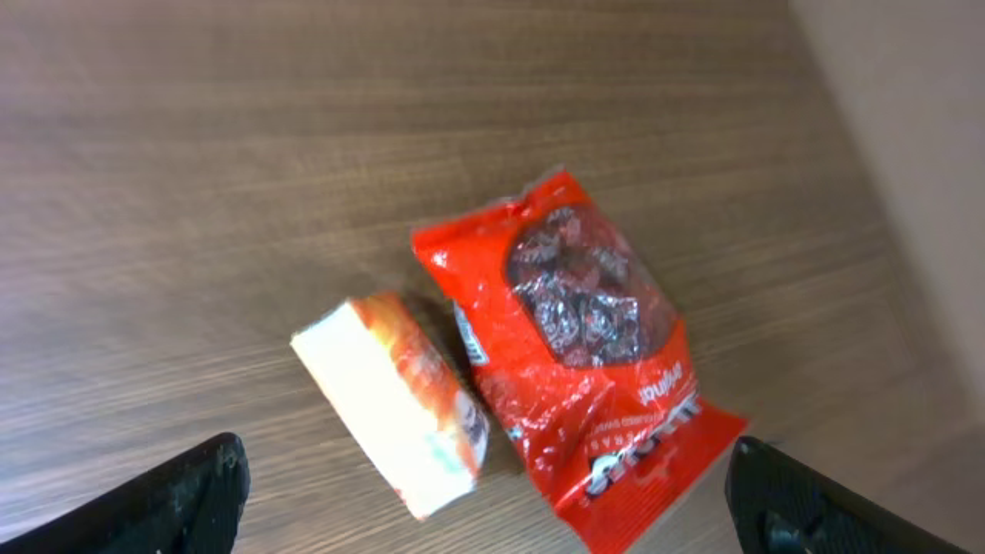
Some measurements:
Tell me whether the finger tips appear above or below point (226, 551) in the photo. Above
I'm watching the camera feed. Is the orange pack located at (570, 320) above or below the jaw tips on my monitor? Above
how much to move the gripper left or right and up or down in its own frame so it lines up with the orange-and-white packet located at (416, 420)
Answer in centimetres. 2.3 to the left, 3.7 down
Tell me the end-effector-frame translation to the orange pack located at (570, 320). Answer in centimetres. 3.3 to the right, 3.0 down, 10.7 forward
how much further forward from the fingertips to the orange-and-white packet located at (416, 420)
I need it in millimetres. 54
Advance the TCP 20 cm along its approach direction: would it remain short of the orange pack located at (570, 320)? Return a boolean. False
